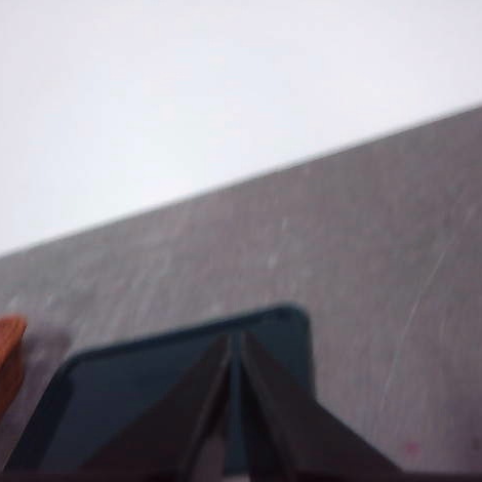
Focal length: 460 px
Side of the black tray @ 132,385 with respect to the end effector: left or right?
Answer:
left
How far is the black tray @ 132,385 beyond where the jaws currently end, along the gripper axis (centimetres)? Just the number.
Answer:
24.6
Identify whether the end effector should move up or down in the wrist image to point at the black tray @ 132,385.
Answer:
down
